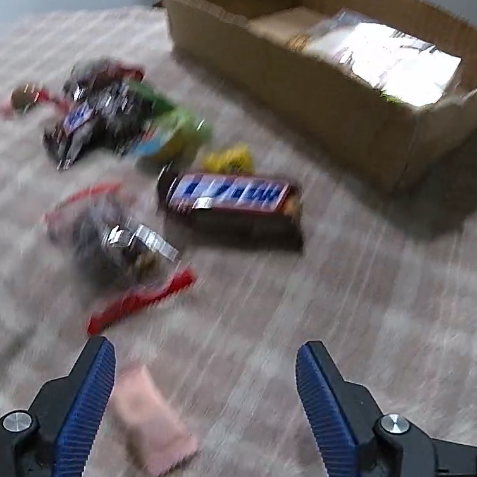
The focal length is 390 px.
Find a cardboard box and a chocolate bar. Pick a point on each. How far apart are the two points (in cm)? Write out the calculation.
Cardboard box: pixel (236, 20), depth ≈ 22.0 cm
Chocolate bar: pixel (236, 209), depth ≈ 18.3 cm
Difference across the image ≈ 12.8 cm
Depth difference = 22.0 - 18.3 = 3.7 cm
Total distance = √(difference across the image² + depth difference²) = √(12.8² + 3.7²) = 13.3 cm
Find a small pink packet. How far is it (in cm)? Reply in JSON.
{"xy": [162, 443], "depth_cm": 13.8}
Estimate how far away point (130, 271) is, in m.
0.177
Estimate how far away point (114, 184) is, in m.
0.232
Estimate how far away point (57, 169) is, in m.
0.247
